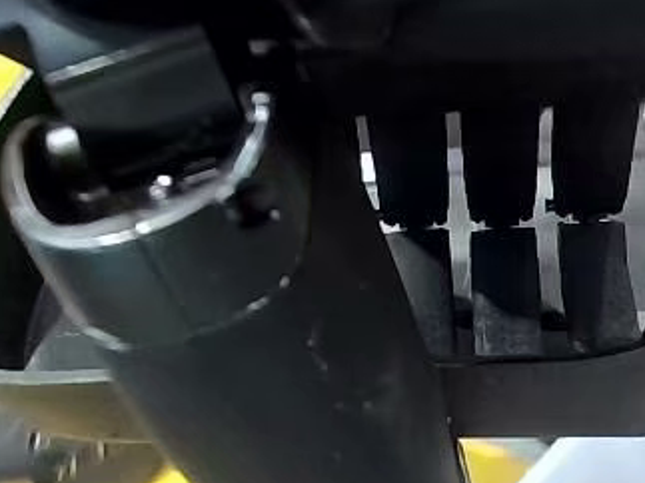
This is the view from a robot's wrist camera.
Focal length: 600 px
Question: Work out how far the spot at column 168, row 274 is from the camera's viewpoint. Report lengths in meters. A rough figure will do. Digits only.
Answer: 0.06

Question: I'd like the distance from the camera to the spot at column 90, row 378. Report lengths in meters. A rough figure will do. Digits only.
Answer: 0.11

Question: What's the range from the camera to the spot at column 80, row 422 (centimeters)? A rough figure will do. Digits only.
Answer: 12

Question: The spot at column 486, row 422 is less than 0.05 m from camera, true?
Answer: nope

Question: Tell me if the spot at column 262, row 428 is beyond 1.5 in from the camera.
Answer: yep

